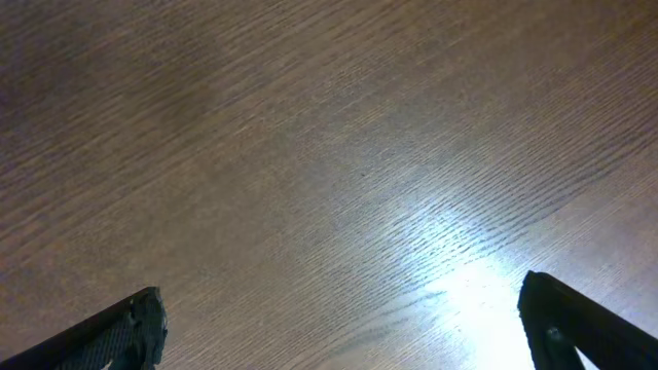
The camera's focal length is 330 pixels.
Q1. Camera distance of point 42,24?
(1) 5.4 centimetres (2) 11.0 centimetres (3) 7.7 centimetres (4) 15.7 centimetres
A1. 4

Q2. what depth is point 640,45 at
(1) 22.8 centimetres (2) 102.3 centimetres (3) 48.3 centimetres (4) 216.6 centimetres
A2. 1

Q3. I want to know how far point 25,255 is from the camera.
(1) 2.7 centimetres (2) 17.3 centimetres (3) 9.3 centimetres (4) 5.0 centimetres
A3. 2

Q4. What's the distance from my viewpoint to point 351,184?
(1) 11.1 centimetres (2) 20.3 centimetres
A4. 2

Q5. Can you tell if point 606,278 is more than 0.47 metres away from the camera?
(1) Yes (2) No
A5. 2

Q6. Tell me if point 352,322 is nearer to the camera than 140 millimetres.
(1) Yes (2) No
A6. 2

